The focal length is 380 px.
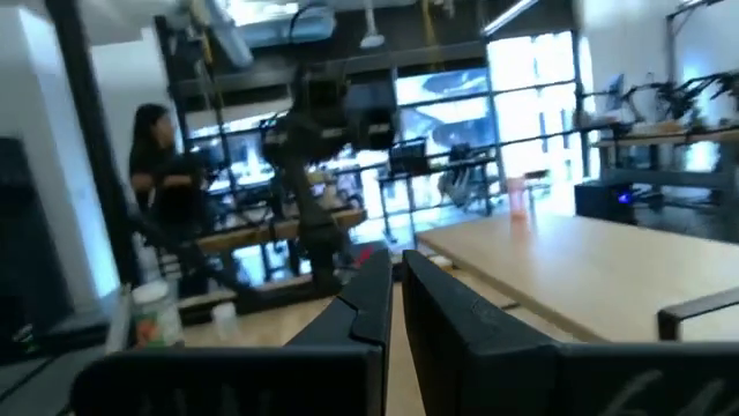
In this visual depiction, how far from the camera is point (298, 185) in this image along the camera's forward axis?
2.572 ft

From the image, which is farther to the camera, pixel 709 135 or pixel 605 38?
pixel 605 38

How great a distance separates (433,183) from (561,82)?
6.111 ft

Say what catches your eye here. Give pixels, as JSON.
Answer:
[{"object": "person", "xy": [156, 173]}]

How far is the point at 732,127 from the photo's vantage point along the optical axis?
2581mm

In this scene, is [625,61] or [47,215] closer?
[47,215]

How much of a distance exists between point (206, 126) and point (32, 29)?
144.8 cm

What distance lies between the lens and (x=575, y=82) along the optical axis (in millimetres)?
4220

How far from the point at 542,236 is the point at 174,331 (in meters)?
0.581

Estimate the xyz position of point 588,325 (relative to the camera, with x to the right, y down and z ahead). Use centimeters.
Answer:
(13.5, 7.4, 22.6)

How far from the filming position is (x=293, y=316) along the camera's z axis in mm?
686

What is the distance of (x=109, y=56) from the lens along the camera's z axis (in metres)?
3.217

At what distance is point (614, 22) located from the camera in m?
3.840

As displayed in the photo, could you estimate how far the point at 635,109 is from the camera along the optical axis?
11.570ft

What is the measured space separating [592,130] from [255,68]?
3.592m

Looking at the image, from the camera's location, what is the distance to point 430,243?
0.489 metres

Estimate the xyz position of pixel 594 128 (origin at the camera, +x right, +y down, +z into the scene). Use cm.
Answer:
(235.9, -77.9, 384.5)

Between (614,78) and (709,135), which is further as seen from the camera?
(614,78)
